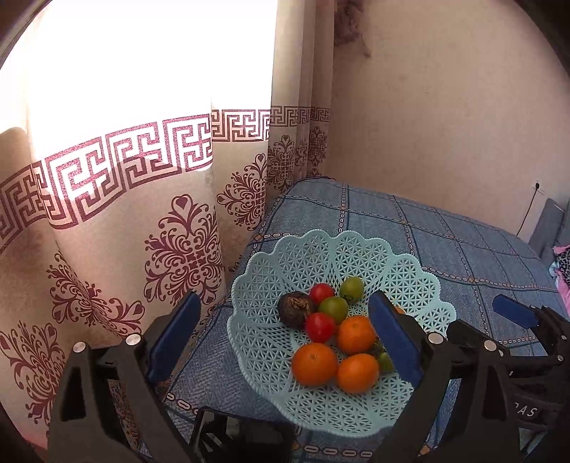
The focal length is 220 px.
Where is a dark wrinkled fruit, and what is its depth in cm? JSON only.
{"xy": [295, 306], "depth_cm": 19.5}
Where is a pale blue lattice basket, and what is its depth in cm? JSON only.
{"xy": [264, 344], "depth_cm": 17.0}
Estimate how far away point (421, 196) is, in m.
1.03
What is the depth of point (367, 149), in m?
1.00
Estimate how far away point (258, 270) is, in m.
0.21
